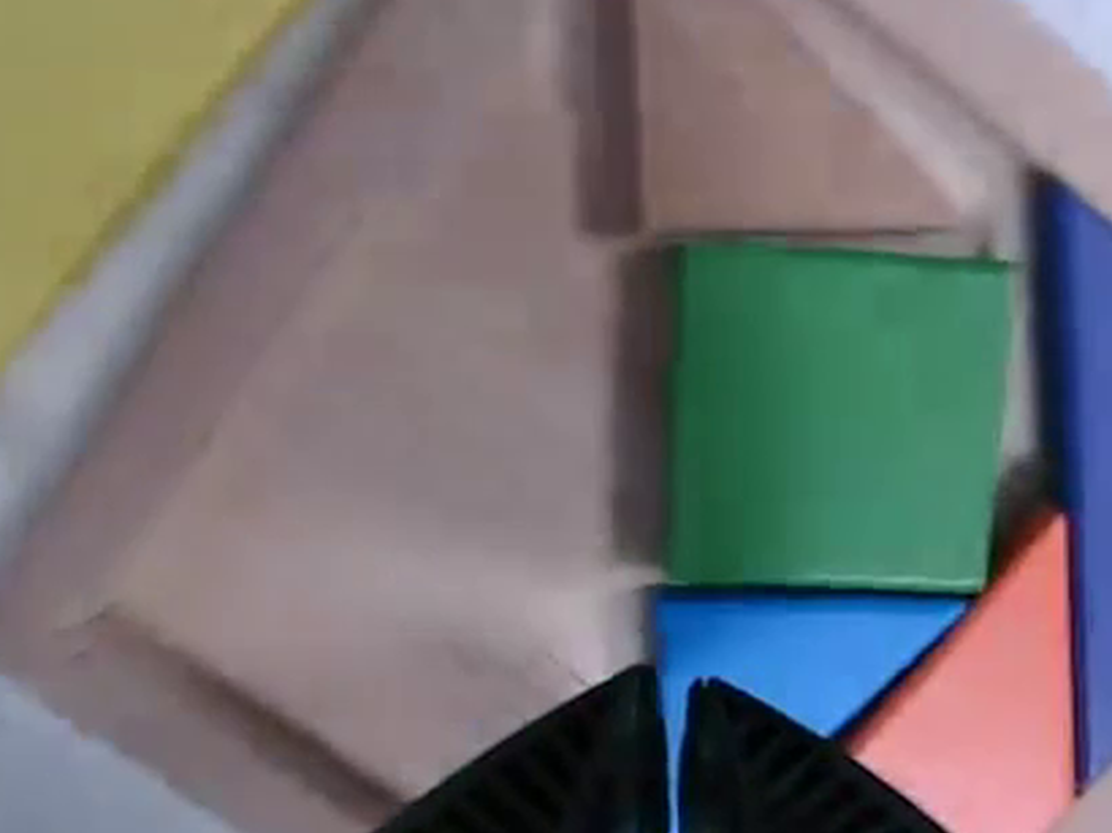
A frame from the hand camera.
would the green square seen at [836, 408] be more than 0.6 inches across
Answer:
yep
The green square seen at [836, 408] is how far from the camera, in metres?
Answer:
In this image, the depth of the green square seen at [836, 408] is roughly 0.128 metres.
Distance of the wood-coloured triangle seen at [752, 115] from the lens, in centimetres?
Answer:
The wood-coloured triangle seen at [752, 115] appears at a camera distance of 12.8 centimetres.
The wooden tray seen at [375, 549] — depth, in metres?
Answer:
Looking through the camera, the wooden tray seen at [375, 549] is about 0.139 metres away.
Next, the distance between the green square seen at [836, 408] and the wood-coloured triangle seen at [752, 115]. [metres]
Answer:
The distance separating the green square seen at [836, 408] and the wood-coloured triangle seen at [752, 115] is roughly 0.032 metres.
